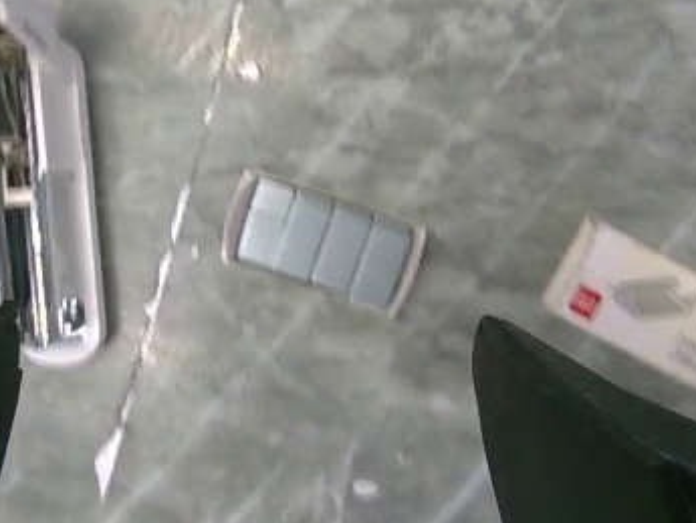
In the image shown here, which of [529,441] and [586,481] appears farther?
[529,441]

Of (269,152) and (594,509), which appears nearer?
(594,509)

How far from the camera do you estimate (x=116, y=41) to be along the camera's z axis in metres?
0.252

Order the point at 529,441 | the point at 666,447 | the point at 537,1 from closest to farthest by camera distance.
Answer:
the point at 666,447 < the point at 529,441 < the point at 537,1

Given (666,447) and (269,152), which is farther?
(269,152)

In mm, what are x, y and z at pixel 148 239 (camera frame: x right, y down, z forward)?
(-66, -7, 259)

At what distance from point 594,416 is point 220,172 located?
7.08 inches

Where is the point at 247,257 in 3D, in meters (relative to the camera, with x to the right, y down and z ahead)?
(-0.033, -0.001, 0.256)

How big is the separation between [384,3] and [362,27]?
0.010m

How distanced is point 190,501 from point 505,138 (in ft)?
0.522

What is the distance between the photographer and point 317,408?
265 millimetres

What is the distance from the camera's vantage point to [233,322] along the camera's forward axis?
262 millimetres

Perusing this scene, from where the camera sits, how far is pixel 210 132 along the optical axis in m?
0.255

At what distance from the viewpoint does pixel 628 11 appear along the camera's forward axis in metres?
0.253

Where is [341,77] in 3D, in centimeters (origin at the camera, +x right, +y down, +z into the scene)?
(-0.2, -5.9, 25.4)

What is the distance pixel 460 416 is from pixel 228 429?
77 mm

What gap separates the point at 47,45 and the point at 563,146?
6.44 inches

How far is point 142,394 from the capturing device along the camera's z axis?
265mm

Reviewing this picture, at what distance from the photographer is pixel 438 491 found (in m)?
0.269

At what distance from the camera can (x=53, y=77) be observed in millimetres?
239

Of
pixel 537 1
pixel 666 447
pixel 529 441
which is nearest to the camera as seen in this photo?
pixel 666 447

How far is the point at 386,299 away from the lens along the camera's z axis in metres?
0.249
